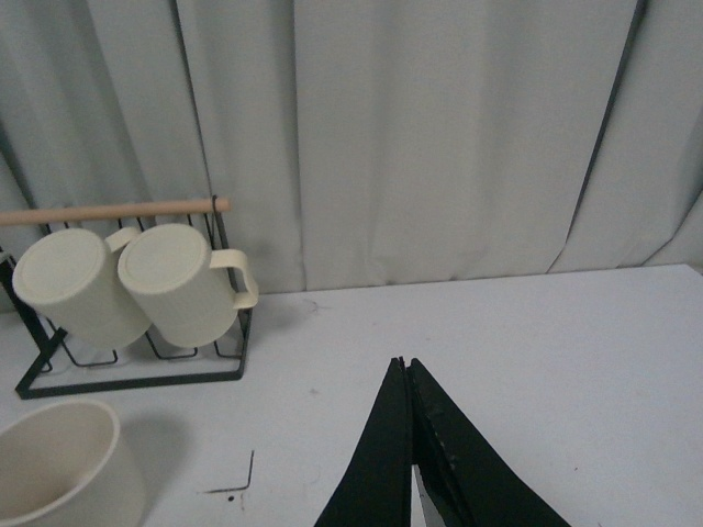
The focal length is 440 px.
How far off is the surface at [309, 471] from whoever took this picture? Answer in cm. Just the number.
37.3
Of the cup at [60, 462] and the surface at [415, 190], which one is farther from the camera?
surface at [415, 190]
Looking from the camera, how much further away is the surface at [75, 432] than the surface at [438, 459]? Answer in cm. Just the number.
26.9
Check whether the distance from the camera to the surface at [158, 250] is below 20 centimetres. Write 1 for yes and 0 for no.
0
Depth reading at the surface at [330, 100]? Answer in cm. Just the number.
41.4
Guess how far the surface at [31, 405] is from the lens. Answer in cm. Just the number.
44.1
